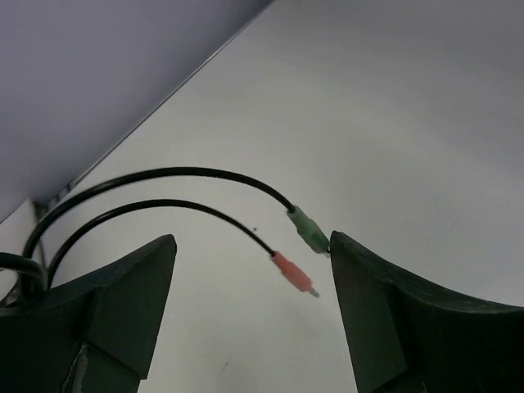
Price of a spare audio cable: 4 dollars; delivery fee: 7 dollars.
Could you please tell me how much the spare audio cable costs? 4 dollars
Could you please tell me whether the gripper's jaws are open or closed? They are open.
Distance of the pink plug at (291, 273) from the gripper fingertips? Measure in mm. The pink plug at (291, 273) is 190 mm away.
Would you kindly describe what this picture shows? Two thin black cables, one ending in a green plug and the other in a pinkish-red plug, extend over a pale grey surface between two dark gripper fingers.
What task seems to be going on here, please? The gripper seems to be reaching toward the cable ends, perhaps to pick one up.
